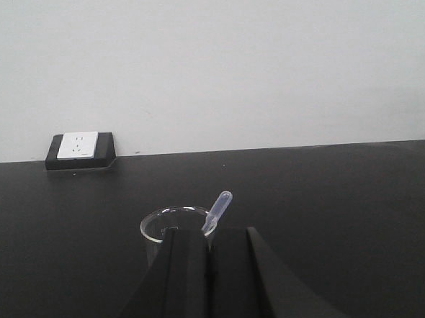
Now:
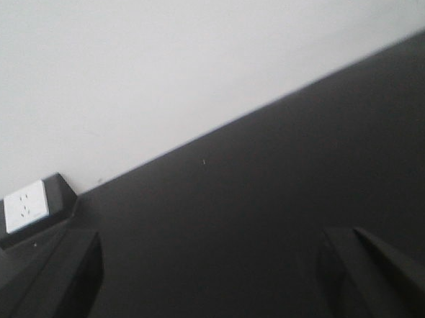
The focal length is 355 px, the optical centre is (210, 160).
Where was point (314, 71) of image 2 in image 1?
[333, 137]
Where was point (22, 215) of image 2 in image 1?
[73, 150]
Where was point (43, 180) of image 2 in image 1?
[99, 132]
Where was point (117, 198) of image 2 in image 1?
[148, 166]
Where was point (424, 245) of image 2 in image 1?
[355, 242]
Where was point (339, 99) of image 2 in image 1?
[343, 160]
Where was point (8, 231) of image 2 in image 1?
[58, 157]
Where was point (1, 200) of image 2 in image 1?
[61, 134]
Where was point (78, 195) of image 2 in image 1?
[117, 156]
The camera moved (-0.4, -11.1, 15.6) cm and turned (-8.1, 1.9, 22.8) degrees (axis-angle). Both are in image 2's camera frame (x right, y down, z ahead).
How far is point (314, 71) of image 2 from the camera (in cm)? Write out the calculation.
Match in image 1: (333, 137)
Lens distortion: small
Without the rotation = (333, 137) rotated by (8.1, -1.9, -22.8) degrees = (295, 43)
Shift in y = 43 - 71 = -28 px
Pixels from centre = 43 - 160 = -117 px
Depth = (focal length * move down - pixels from centre * move ahead) / shift = (355 * (-11.1) - (-117) * 15.6) / (-28) = (-3940.5 - (-1825.2)) / (-28) = -2115.3 / (-28) = 75.5 cm
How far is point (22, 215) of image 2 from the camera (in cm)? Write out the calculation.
Match in image 1: (73, 150)
Lens distortion: small
Without the rotation = (73, 150) rotated by (8.1, -1.9, -22.8) degrees = (56, 158)
Shift in y = 158 - 215 = -57 px
Pixels from centre = 158 - 160 = -2 px
Depth = (focal length * move down - pixels from centre * move ahead) / shift = (355 * (-11.1) - (-2) * 15.6) / (-57) = (-3940.5 - (-31.2)) / (-57) = -3909.3 / (-57) = 68.6 cm
